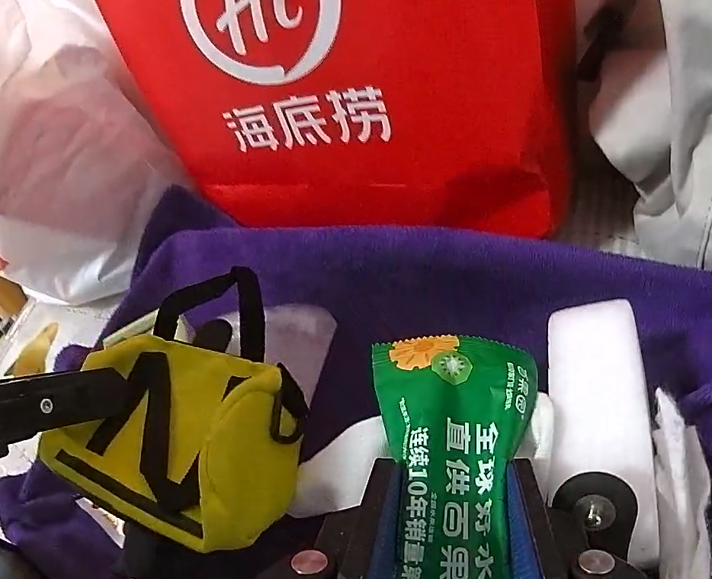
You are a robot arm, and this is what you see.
[request] Which one's nearer, the grey backpack at column 709, row 103 or the white foam block at column 594, row 384?
[reply] the white foam block
[request] For this photo, is the surface at column 149, row 435 or the surface at column 397, row 135 closer to the camera?
[reply] the surface at column 149, row 435
[request] Do you think the surface at column 371, row 49 or the surface at column 312, row 361 is closer to the camera?
[reply] the surface at column 371, row 49
[request] Distance of the purple towel at column 367, row 268 from the lens? Round it. Don't use digits.
[reply] twenty-three centimetres
[request] farther from camera: the surface at column 566, row 389 or the surface at column 347, row 562?
[reply] the surface at column 566, row 389
[request] What's the distance from my viewpoint to the surface at column 543, row 172? Round it. Don't use digits.
[reply] nineteen centimetres
